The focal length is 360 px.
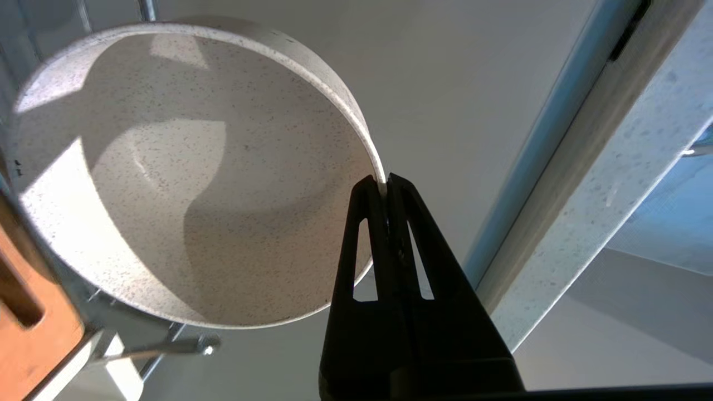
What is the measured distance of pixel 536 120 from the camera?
24.4 centimetres

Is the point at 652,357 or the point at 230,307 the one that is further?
the point at 652,357

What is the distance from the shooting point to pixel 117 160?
15.5cm

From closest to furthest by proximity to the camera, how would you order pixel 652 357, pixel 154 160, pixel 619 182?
pixel 154 160 < pixel 619 182 < pixel 652 357

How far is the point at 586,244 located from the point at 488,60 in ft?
0.511

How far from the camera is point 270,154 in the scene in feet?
0.575

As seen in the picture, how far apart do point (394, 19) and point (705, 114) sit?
0.184 m

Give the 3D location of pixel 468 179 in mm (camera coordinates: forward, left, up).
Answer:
(281, -88, 20)

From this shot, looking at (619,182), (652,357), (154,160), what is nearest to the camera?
(154,160)

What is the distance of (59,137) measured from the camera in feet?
0.428

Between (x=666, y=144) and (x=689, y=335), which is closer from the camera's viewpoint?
(x=666, y=144)

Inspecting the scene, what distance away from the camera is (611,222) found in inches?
9.90

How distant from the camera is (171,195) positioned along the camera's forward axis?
175mm

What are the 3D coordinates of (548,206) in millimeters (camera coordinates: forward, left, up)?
(274, -147, -1)

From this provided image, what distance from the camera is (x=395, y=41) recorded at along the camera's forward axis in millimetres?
231

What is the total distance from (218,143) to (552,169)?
0.835 ft

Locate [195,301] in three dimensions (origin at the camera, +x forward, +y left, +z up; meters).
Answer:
(0.167, 0.075, -0.045)

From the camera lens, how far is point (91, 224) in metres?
0.149

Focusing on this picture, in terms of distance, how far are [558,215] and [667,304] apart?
78.4 centimetres

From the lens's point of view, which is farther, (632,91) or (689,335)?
(689,335)

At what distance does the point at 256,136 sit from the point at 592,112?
229 millimetres

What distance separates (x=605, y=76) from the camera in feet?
0.815
